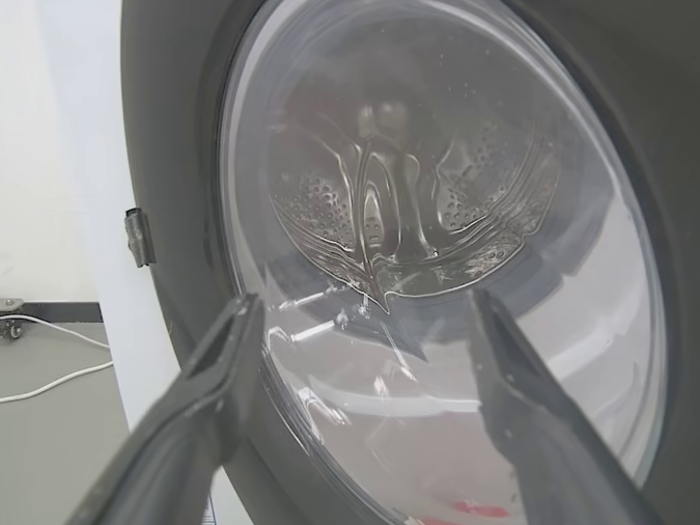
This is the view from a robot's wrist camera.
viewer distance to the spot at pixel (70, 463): 80.0 cm.
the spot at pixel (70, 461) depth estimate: 80.4 cm.
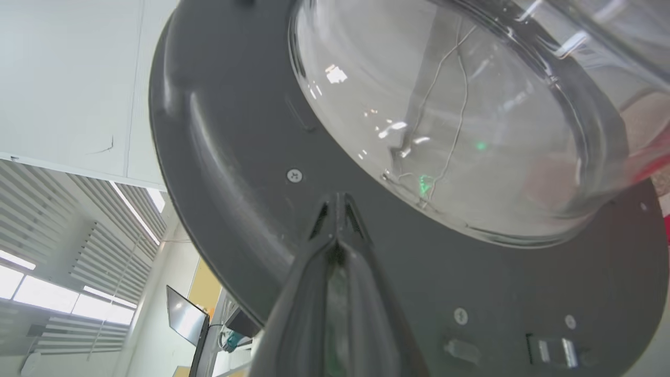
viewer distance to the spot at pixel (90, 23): 88.8 cm.
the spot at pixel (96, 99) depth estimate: 92.8 cm.
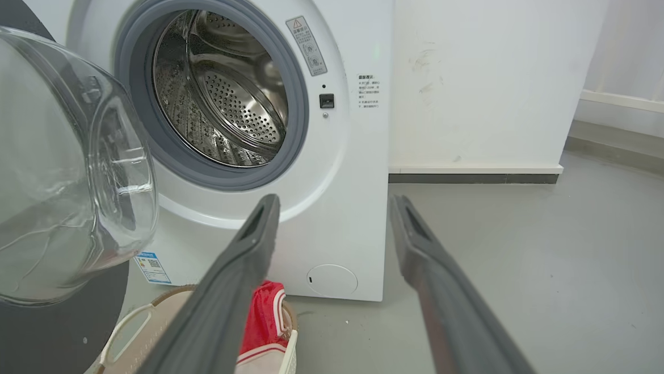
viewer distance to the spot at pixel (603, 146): 116.0 cm.
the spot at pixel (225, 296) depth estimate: 7.0 cm.
